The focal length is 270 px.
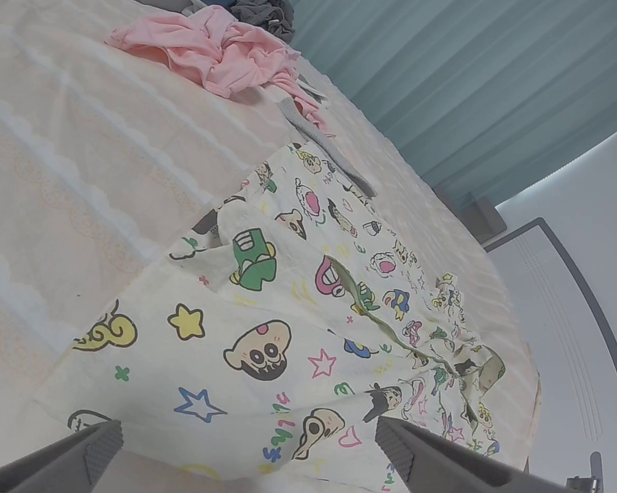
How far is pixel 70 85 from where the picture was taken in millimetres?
170

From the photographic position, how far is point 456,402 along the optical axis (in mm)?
348

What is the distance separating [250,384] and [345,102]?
1.124 meters

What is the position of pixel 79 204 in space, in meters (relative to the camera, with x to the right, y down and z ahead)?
(-0.138, -0.032, 0.130)

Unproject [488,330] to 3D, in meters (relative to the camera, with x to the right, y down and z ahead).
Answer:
(0.516, 0.212, 0.688)

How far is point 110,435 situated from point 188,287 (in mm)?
103

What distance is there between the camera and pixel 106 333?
4.18 inches

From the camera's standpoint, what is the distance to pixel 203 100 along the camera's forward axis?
0.997 feet

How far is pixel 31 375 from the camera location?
70mm

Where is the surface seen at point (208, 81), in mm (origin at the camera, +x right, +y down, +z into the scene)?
(-119, -221, 317)

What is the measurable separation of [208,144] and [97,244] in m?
0.168

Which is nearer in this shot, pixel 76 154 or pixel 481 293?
pixel 76 154

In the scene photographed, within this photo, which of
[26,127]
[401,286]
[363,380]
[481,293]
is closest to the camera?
[26,127]

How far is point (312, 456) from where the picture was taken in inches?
6.06

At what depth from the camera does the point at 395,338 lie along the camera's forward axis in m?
0.292

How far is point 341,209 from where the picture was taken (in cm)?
39.3

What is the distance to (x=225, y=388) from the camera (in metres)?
0.138

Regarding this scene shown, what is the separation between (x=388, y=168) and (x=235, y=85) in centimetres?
60.5

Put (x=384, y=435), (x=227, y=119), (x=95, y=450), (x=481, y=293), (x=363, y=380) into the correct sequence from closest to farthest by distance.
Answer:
1. (x=95, y=450)
2. (x=384, y=435)
3. (x=363, y=380)
4. (x=227, y=119)
5. (x=481, y=293)

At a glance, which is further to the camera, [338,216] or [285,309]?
[338,216]

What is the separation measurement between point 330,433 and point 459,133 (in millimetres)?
1725

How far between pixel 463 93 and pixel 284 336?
1671mm

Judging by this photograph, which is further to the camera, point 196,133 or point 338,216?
point 338,216
